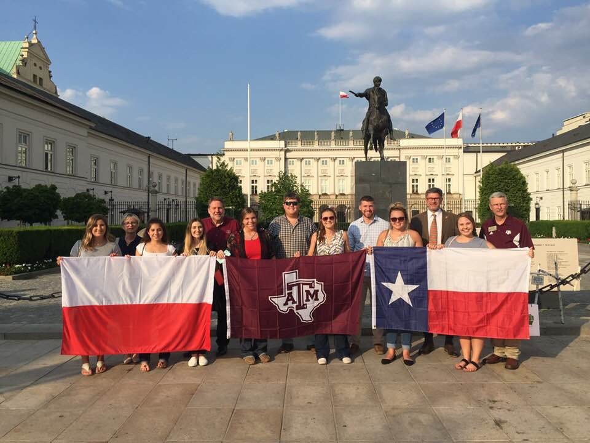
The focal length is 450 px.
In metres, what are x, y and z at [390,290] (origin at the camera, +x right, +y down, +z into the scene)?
(1.15, 0.83, 5.44)

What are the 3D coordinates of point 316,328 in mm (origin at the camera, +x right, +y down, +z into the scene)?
(250, 1259, 5332)

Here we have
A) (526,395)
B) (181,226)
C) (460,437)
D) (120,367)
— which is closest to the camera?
(460,437)

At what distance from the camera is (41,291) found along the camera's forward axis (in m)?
10.9

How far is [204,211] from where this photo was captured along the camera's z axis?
40.0 metres

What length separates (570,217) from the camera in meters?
40.0

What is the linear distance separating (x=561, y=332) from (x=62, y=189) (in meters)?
36.6

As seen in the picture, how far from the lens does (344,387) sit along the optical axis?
14.6 ft

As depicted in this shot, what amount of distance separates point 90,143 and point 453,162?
193ft

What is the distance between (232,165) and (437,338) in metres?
74.1

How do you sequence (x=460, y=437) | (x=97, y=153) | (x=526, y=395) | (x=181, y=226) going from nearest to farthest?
(x=460, y=437), (x=526, y=395), (x=181, y=226), (x=97, y=153)

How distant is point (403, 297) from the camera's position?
17.7ft

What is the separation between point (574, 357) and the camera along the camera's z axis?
17.6 ft

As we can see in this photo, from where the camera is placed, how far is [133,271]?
5.27 m

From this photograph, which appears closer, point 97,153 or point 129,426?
point 129,426

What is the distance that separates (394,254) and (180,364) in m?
2.82

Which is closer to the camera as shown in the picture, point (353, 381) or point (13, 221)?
point (353, 381)

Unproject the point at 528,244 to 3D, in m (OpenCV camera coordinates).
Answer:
(2.80, 0.28, 5.41)

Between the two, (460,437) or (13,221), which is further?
(13,221)

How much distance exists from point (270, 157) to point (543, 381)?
251 feet

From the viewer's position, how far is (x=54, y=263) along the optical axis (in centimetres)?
1548

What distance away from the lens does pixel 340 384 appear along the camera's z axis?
15.0 feet

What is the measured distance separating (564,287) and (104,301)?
6.52 m
